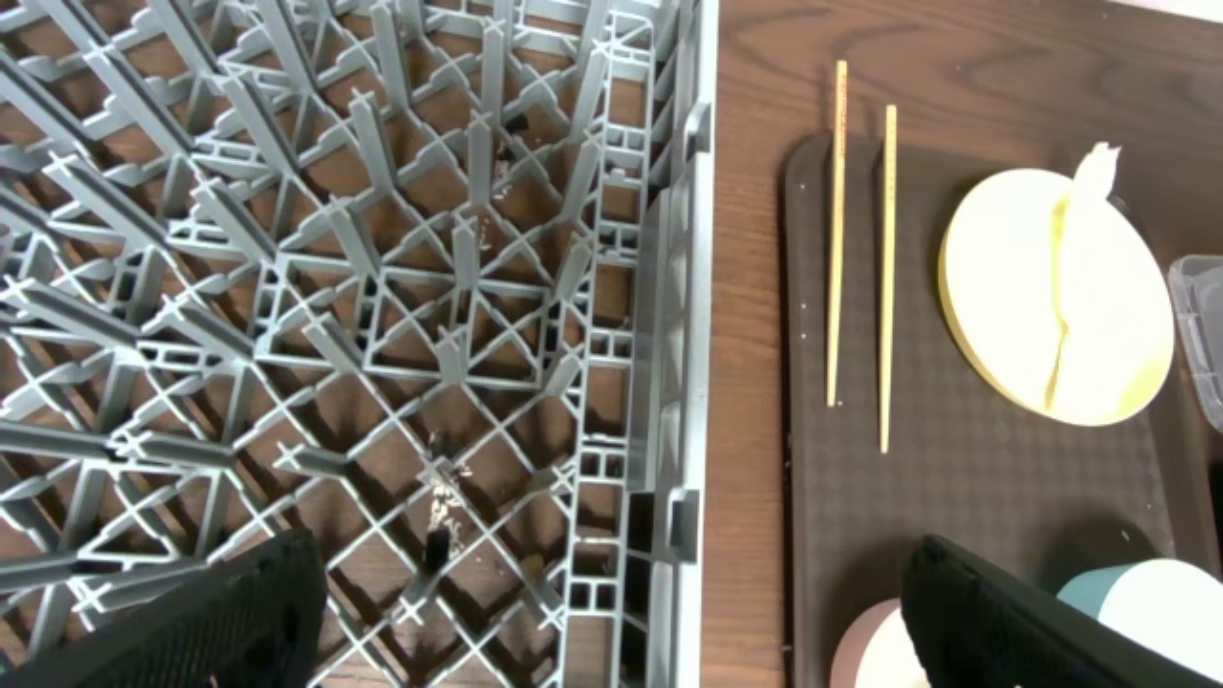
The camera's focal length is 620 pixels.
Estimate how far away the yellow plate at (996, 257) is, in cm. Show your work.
Physical span ≈ 18.5 cm
Opposite edges: (961, 204), (1153, 396)
Span in pixels = √((1153 − 961)² + (396 − 204)²) = 272 px
Depth = focal length × physical span / span in pixels = 620 × 18.5 / 272 = 42.2 cm
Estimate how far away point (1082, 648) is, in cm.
6.2
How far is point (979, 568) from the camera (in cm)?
8.0
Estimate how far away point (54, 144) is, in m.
0.317
